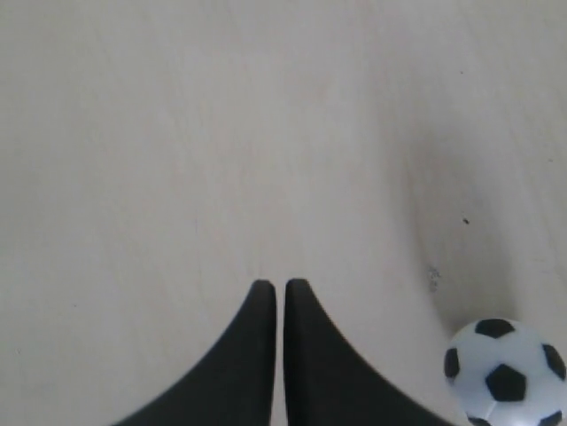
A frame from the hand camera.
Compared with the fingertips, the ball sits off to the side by sixty-two millimetres right.
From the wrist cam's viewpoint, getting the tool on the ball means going down.
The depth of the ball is one hundred twenty-two millimetres.
